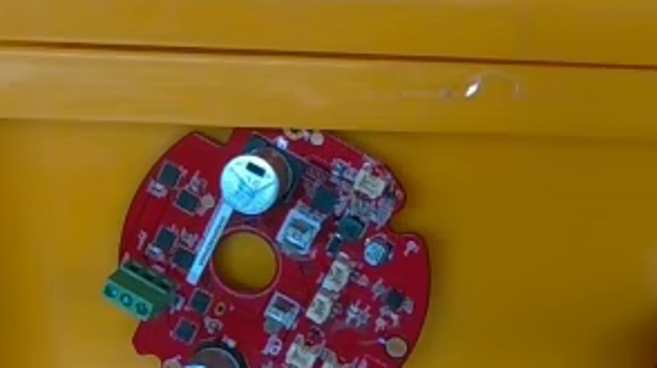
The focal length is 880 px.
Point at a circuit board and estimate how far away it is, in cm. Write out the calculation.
Position in the image: (340, 304)
Edge pixels: (142, 183), (405, 356)
Size in the image = sqrt((405 - 142)^2 + (356 - 183)^2) = 315 px
Actual size ≈ 9.1 cm
Distance = focal length * actual size / size in the image = 880 * 9.1 / 315 = 25.4 cm
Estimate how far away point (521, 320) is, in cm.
27.2
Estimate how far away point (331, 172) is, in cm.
24.6
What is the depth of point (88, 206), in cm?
25.6
